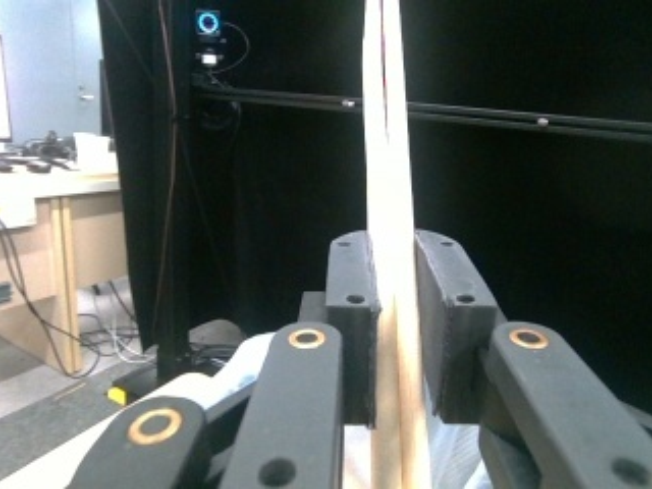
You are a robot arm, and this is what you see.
**Question:** At what distance from the camera does the surface at <339, 115> appear?
**Answer:** 1.26 m

**Question:** At what distance from the camera does the surface at <49, 333> appear?
**Answer:** 1.57 m

**Question:** At what distance from the camera does the surface at <49, 45> appear?
**Answer:** 3.93 m

